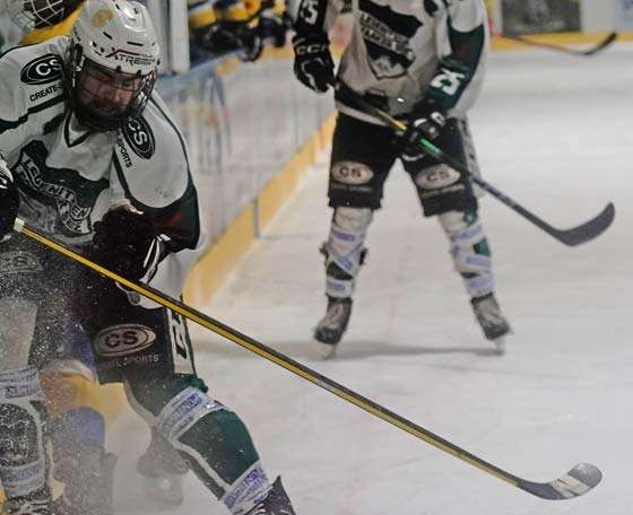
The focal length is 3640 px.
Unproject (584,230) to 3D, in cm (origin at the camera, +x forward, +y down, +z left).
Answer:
(1103, -8, -82)

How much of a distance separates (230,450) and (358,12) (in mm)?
3903

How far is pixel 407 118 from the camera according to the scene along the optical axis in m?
10.1

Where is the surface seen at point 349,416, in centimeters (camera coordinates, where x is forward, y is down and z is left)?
(869, 38, -8)

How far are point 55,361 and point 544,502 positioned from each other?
3.89 ft

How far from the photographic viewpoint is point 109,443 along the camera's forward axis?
830 centimetres

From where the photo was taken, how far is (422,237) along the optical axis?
1419cm

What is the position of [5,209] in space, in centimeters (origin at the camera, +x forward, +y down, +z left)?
(564, -7, 48)

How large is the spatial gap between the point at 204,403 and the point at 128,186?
40 centimetres

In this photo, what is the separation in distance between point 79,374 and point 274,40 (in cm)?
839

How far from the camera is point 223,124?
13.2 metres

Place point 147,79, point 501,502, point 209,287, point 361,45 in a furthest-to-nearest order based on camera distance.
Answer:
1. point 209,287
2. point 361,45
3. point 501,502
4. point 147,79

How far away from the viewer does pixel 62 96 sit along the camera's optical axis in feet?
20.3

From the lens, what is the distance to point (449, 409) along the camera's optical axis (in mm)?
8898

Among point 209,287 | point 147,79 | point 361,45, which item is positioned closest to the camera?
point 147,79

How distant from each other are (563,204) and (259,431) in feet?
23.7

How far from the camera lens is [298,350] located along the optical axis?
34.2 ft

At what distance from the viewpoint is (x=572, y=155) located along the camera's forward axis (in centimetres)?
1895

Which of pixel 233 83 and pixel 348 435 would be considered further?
pixel 233 83

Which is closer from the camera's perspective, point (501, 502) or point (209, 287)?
point (501, 502)

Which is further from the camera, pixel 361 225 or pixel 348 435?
pixel 361 225

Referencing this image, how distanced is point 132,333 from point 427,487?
4.21ft

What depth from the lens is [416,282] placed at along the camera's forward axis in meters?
12.4
